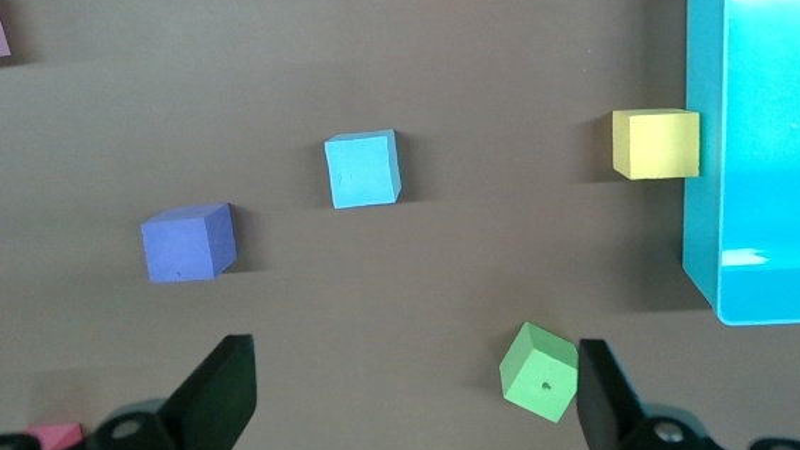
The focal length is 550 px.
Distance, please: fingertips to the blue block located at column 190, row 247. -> 42.4 cm
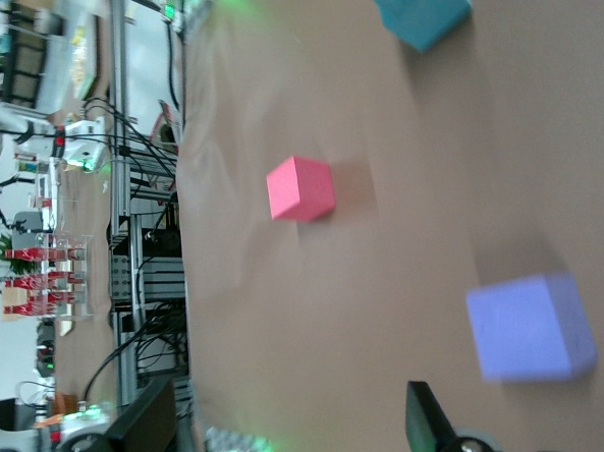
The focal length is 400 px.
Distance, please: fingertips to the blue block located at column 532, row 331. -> 17.8 cm
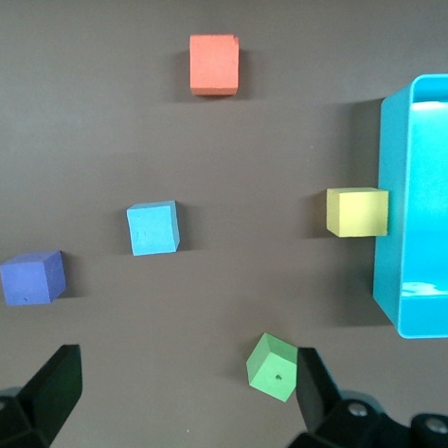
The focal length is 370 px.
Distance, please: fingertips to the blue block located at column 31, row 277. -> 40.7 cm
